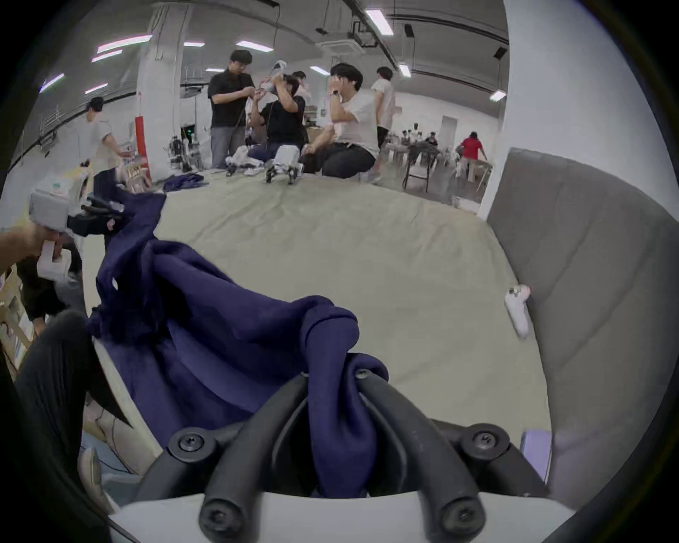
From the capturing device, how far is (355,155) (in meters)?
1.199

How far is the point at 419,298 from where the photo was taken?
35.9 centimetres

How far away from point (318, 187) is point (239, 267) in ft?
1.954

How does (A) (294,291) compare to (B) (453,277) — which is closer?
(A) (294,291)

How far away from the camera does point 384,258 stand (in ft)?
1.474

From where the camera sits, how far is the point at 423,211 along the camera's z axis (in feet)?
2.386

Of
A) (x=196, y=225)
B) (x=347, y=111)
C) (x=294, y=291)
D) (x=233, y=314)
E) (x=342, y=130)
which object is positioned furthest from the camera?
(x=342, y=130)

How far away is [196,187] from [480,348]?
132.7 cm

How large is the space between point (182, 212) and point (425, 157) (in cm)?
301.6

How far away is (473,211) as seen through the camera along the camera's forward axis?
2345mm

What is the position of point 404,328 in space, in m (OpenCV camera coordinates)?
(0.104, 0.091, 0.307)

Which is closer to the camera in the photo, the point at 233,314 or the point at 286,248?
the point at 233,314

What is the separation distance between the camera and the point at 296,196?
2.399 ft

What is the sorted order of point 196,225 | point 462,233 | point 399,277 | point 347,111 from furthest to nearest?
point 347,111
point 462,233
point 196,225
point 399,277

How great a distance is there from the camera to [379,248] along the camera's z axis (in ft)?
1.575

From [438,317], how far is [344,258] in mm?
228

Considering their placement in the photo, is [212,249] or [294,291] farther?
[212,249]

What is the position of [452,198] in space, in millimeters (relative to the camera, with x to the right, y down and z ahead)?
(1848, -1206, 2823)

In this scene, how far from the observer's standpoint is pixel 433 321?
0.319 metres

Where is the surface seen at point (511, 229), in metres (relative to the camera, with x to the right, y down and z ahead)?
(0.592, -0.147, 0.515)

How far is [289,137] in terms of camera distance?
149.3 cm

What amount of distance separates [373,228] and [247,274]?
36.3 centimetres

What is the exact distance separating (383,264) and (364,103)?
4.024 ft
